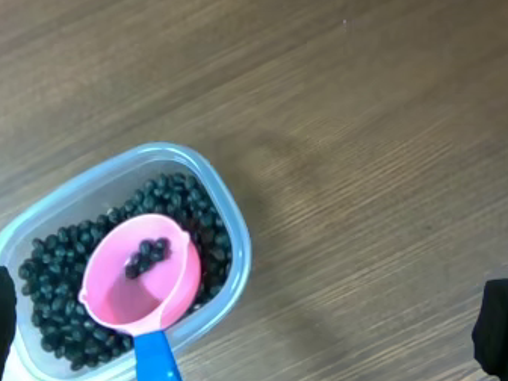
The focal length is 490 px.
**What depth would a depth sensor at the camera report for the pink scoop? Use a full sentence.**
In camera coordinates, the pink scoop has a depth of 12.4 in.

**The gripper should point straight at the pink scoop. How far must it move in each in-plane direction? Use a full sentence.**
To aim the arm at the pink scoop, jog it 3.5 in to the left and 6.5 in down.

